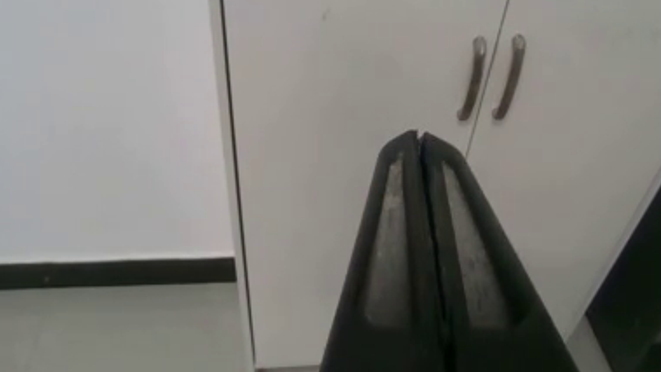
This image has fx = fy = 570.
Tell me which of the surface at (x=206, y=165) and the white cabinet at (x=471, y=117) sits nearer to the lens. The white cabinet at (x=471, y=117)
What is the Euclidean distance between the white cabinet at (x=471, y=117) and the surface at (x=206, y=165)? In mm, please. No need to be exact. 515 millimetres
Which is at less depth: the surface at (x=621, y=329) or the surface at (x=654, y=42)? The surface at (x=654, y=42)
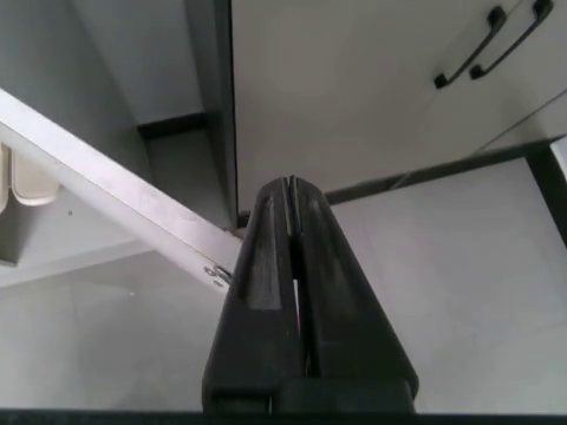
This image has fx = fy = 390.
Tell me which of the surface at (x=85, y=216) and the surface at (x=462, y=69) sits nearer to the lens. The surface at (x=462, y=69)
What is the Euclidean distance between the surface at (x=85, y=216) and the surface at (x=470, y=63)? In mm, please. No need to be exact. 704 millimetres
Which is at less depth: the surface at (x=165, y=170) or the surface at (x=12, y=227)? The surface at (x=12, y=227)
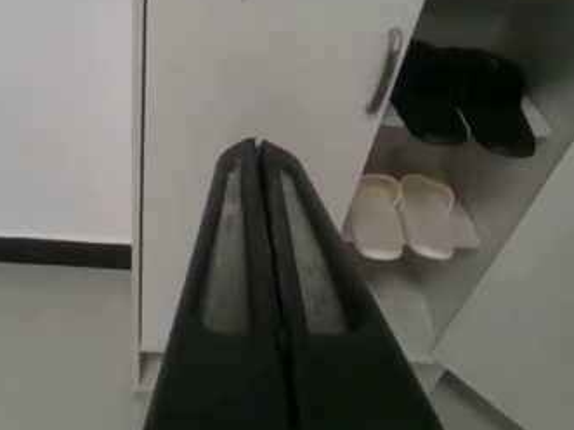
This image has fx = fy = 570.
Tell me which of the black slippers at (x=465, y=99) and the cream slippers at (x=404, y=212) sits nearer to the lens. The black slippers
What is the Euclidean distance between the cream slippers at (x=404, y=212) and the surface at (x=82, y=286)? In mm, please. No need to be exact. 613 millimetres
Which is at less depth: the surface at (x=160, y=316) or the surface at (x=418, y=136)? The surface at (x=418, y=136)
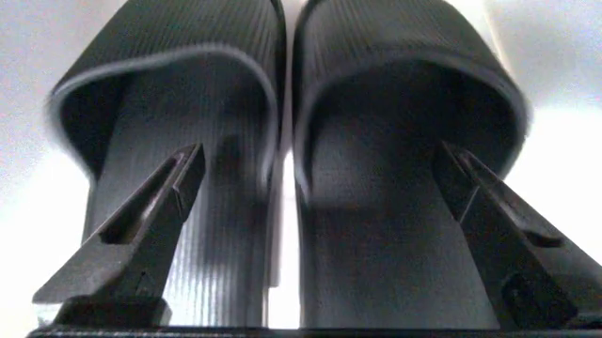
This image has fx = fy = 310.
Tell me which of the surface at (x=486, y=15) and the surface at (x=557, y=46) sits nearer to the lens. The surface at (x=557, y=46)
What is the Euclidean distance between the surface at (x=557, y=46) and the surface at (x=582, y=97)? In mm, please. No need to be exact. 36 millimetres
